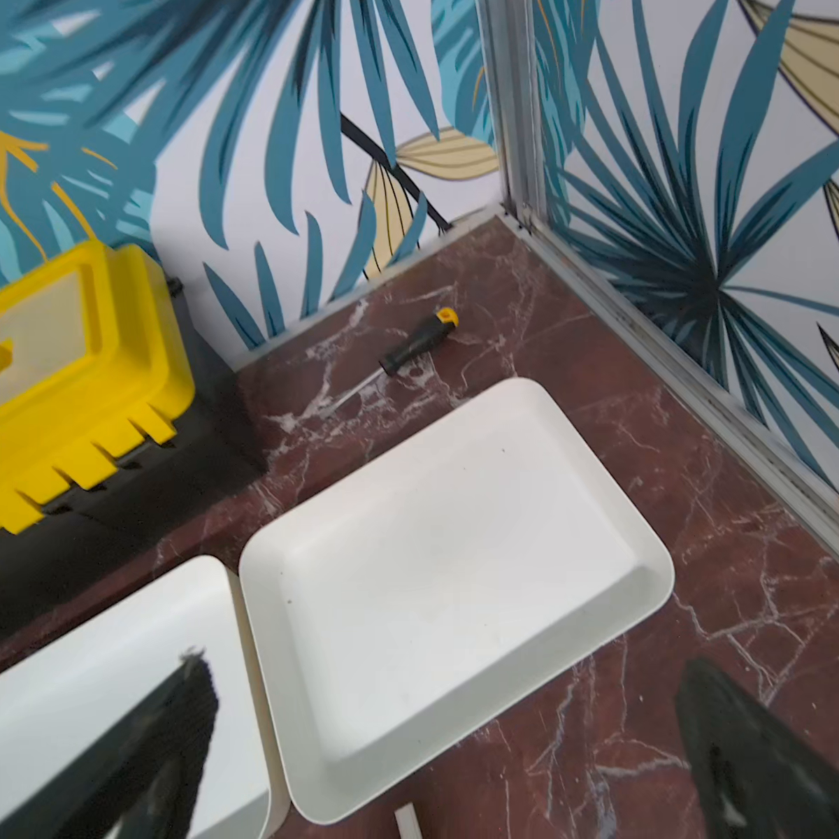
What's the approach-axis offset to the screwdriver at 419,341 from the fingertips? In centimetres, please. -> 37.7 cm.
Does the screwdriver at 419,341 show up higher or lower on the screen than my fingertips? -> Higher.
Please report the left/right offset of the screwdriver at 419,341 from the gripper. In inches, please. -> Left 1.1 in.
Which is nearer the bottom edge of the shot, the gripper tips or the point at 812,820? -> The point at 812,820.
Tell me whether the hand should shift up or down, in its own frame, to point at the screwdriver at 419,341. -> Down.
